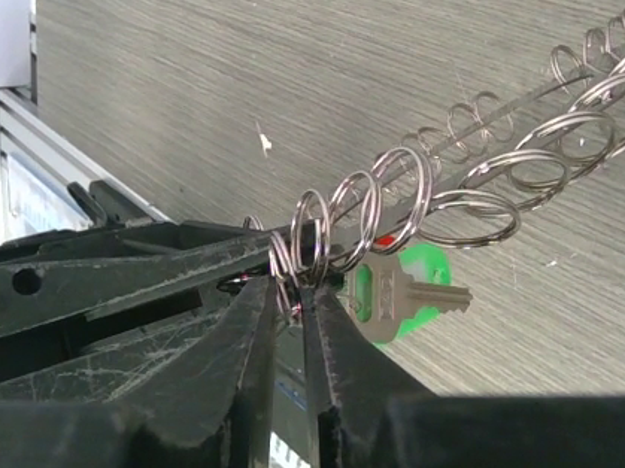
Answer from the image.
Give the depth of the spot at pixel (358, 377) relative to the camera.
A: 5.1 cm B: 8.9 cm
B

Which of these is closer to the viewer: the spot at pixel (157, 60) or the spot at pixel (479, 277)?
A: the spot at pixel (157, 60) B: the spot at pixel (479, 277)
B

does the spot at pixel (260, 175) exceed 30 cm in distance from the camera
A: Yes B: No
A

